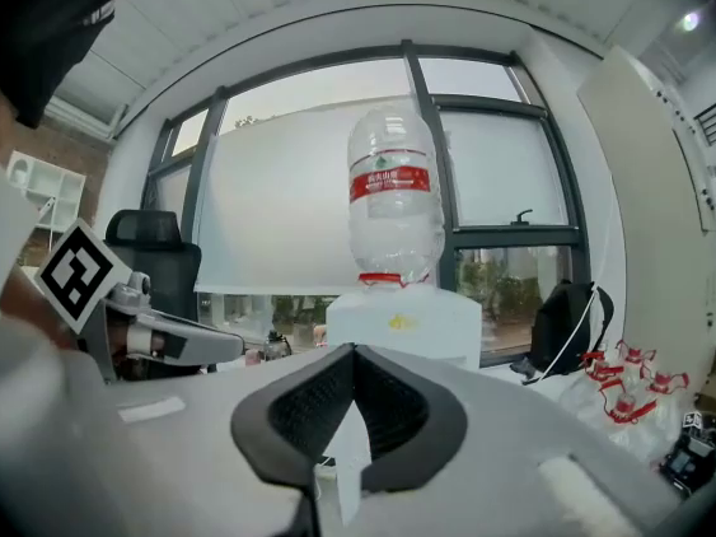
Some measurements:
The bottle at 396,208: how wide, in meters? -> 0.203
